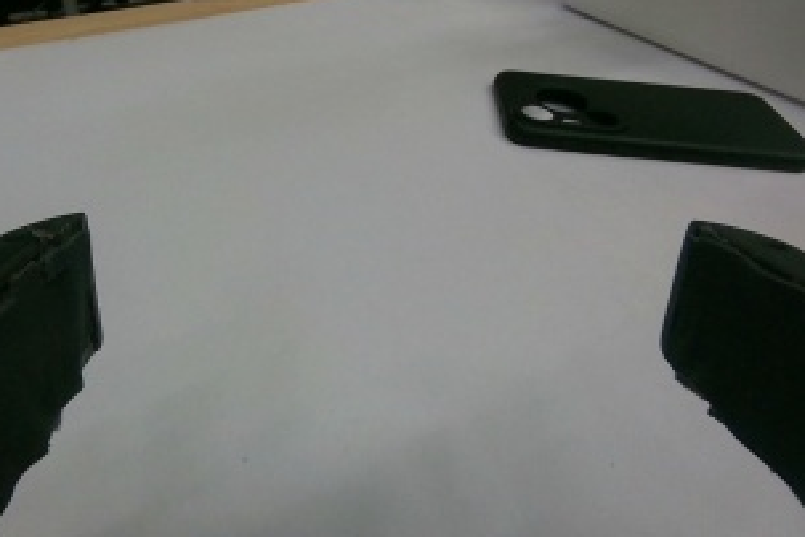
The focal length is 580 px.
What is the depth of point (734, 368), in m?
0.08
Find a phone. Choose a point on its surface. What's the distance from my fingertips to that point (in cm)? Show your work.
Where the fingertips would meet: at (376, 257), depth ≈ 11.4 cm
Phone: at (567, 112), depth ≈ 32.2 cm
Ahead = object depth − fingertip depth = 32.2 − 11.4 = 20.8 cm
Right of the fingertips ≈ 12.5 cm
Down from the fingertips ≈ -6.7 cm
Straight-line distance = √(ahead² + right² + down²) = √(20.8² + 12.5² + (-6.7)²) = 25.2 cm
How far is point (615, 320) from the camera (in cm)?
21.8
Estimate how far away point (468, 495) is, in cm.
16.4
